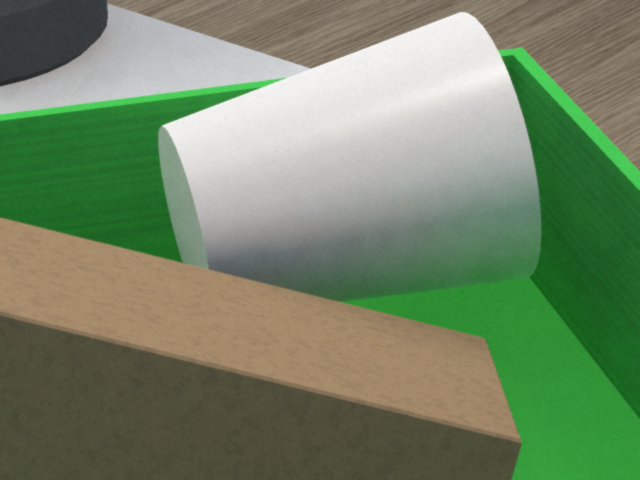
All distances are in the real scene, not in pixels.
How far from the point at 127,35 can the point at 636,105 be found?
1.90 meters

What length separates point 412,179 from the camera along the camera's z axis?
677 mm

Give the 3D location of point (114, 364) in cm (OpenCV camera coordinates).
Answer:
(-4.9, 3.0, 57.0)

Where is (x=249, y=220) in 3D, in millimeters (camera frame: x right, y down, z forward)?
(-20, -6, 674)

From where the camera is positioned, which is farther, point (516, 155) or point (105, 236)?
point (105, 236)

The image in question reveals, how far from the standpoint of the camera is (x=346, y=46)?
3022 mm

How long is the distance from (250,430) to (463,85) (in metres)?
0.15

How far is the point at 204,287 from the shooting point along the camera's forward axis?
638 mm

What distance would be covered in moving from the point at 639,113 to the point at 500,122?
216.6 cm

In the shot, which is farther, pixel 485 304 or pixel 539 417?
pixel 485 304

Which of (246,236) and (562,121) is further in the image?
(562,121)

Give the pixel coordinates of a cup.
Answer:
(364,173)

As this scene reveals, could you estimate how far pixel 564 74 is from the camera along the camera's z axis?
2.93m

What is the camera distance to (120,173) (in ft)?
2.48

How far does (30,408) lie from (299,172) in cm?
13.6

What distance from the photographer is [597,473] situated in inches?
26.92

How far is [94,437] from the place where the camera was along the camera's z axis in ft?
1.88

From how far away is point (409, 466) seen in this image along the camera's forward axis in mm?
577
